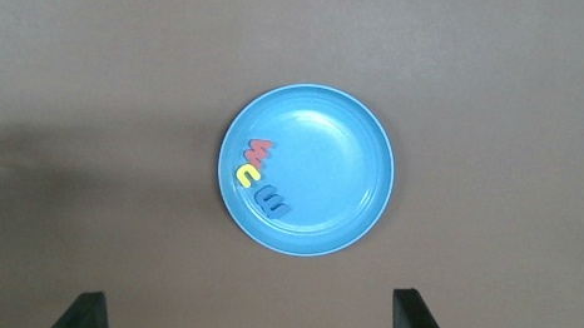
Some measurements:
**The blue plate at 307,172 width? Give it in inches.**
Approx. 7.8 in.

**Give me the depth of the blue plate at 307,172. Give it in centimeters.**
Approx. 56.4 cm.

